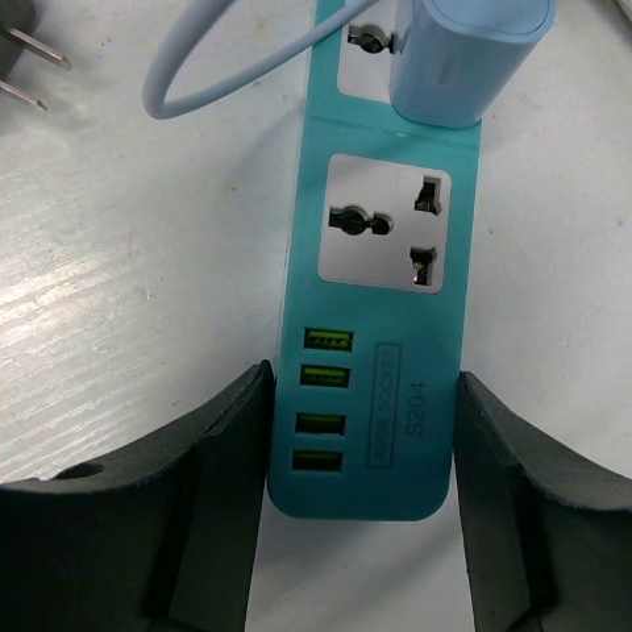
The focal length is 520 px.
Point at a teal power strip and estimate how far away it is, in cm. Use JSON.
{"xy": [370, 354], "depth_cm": 13.5}
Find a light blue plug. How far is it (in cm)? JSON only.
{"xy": [458, 52], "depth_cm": 10.8}
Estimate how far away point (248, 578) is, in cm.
11.5
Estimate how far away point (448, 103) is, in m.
0.13
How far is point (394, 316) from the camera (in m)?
0.14
